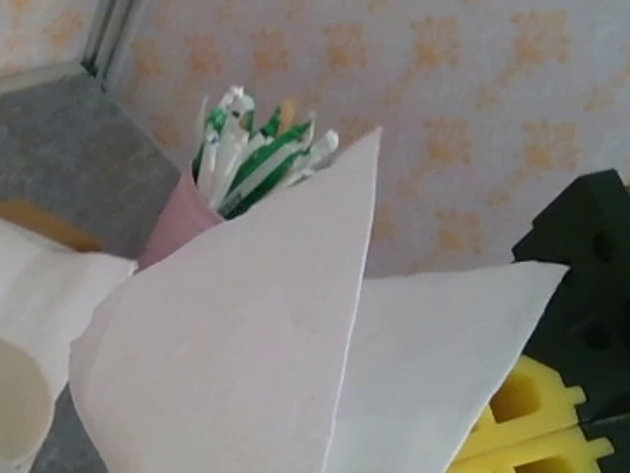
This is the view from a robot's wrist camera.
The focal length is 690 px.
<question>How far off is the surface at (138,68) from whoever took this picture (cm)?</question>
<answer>Approximately 88.8 centimetres</answer>
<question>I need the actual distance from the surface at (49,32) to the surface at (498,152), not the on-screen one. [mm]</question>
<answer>Approximately 527 millimetres</answer>
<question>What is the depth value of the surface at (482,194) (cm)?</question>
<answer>Approximately 71.2 centimetres</answer>
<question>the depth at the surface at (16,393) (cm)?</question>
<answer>Approximately 38.0 centimetres</answer>
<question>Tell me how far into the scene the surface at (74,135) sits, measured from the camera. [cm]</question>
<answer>Approximately 76.6 centimetres</answer>
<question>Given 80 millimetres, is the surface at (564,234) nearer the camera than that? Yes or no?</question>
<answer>No</answer>
